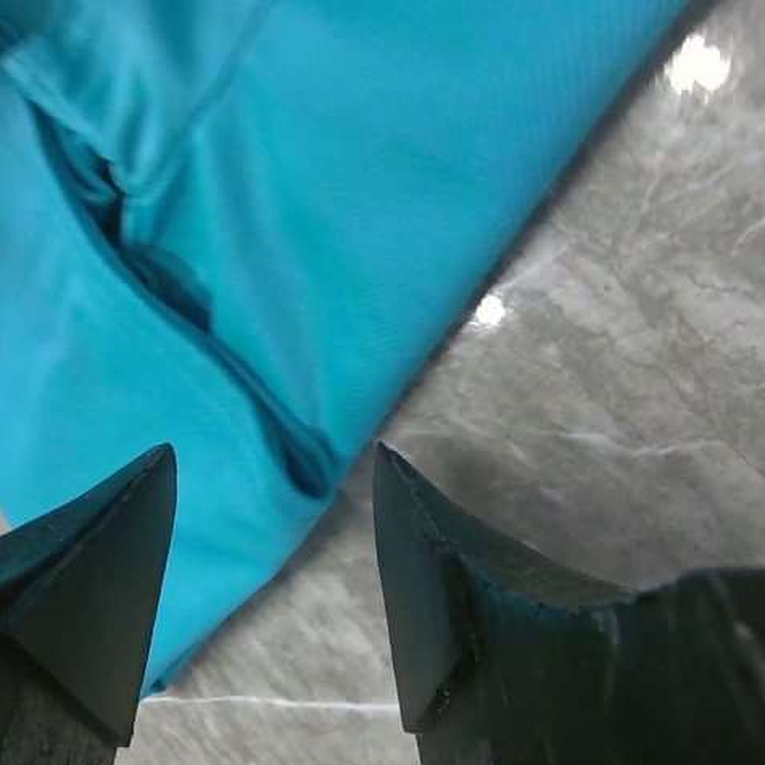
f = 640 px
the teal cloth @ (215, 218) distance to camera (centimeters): 16.7
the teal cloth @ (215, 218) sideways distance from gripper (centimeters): 1.6 left
